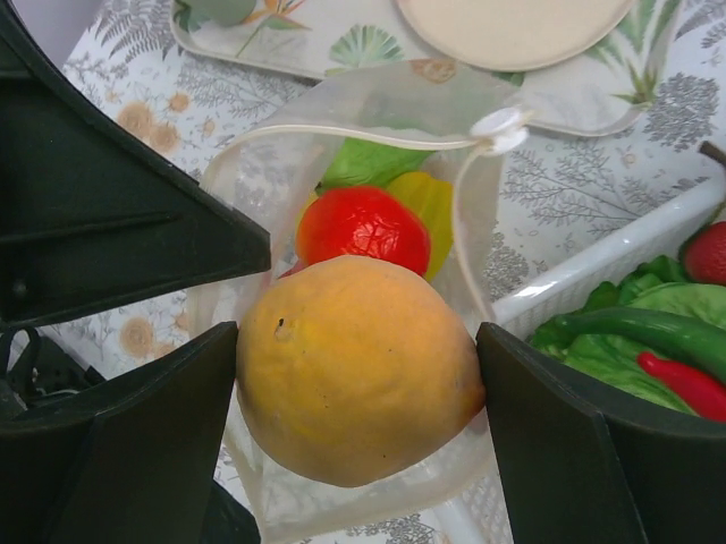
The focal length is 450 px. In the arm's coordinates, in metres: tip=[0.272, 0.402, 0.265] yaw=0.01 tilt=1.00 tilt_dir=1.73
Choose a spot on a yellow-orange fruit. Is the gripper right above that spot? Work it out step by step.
Yellow-orange fruit: at (353, 364)
Spot straight below the gripper: (359, 334)
Error right in the image ≈ 0.007 m
Error up in the image ≈ -0.007 m
Image right, in the arm's axes = (cos(yaw), sin(yaw)) = (cos(0.01), sin(0.01)) = (1.000, 0.010)
Image up, in the arm's axes = (-sin(yaw), cos(yaw)) = (-0.010, 1.000)
Move = error right · image right + error up · image up = 0.007 · (1.000, 0.010) + (-0.007) · (-0.010, 1.000) = (0.007, -0.007) m
Goal = tip + move = (0.272, 0.402) + (0.007, -0.007) = (0.279, 0.395) m
Distance to move = √(0.007² + (-0.007)²) = 0.010 m
Lined up (within 0.02 m)? 0.010 < 0.02, so yes
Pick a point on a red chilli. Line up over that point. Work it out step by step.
Red chilli: at (682, 385)
Spot straight below the gripper: (359, 334)
Error right in the image ≈ 0.144 m
Error up in the image ≈ -0.027 m
Image right, in the arm's axes = (cos(yaw), sin(yaw)) = (cos(0.01), sin(0.01)) = (1.000, 0.010)
Image up, in the arm's axes = (-sin(yaw), cos(yaw)) = (-0.010, 1.000)
Move = error right · image right + error up · image up = 0.144 · (1.000, 0.010) + (-0.027) · (-0.010, 1.000) = (0.144, -0.026) m
Goal = tip + move = (0.272, 0.402) + (0.144, -0.026) = (0.416, 0.376) m
Distance to move = √(0.144² + (-0.026)²) = 0.146 m
Lined up before moving (within 0.02 m)? 0.146 ≥ 0.02, so no
